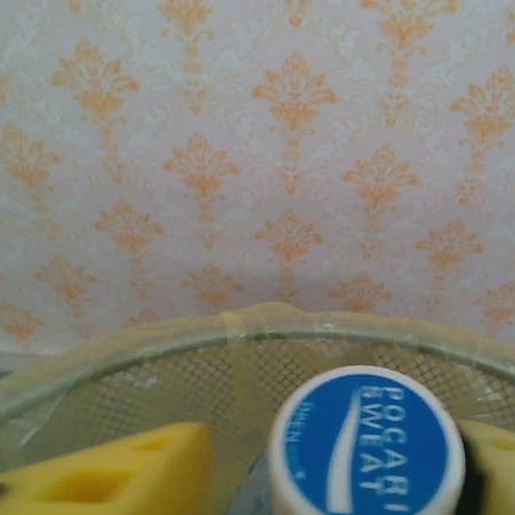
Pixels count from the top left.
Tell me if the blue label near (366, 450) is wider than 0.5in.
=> Yep
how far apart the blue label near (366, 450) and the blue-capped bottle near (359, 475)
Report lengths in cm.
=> Roughly 0.4cm
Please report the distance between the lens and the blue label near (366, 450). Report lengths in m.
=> Roughly 0.077m
